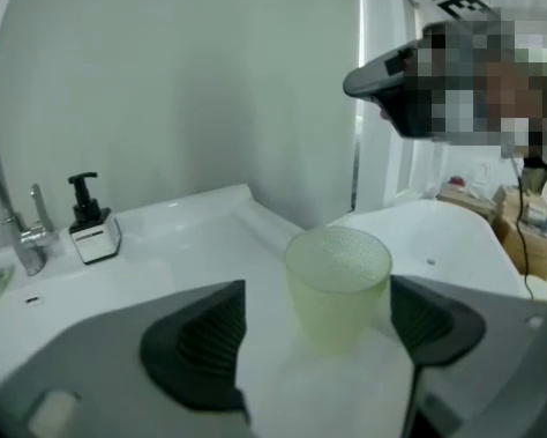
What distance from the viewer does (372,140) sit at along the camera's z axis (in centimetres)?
83.4

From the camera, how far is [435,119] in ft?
0.393

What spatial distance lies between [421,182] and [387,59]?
2.286 meters

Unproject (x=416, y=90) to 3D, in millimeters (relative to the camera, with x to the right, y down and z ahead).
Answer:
(146, -134, 114)

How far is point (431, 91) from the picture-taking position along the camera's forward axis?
101 millimetres

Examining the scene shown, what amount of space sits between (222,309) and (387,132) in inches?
43.64

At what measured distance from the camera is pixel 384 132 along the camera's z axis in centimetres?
78.7

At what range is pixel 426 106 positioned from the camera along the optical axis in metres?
0.118

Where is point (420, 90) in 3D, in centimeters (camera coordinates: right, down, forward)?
(14.8, -13.2, 10.9)

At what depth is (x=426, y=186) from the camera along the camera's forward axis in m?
1.607

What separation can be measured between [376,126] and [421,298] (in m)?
1.077

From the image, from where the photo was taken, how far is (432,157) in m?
1.459

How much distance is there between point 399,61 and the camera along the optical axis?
0.104m

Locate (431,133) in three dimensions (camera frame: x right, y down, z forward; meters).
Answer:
(0.183, -0.098, 0.137)

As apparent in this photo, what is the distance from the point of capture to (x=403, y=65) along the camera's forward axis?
4.11 inches
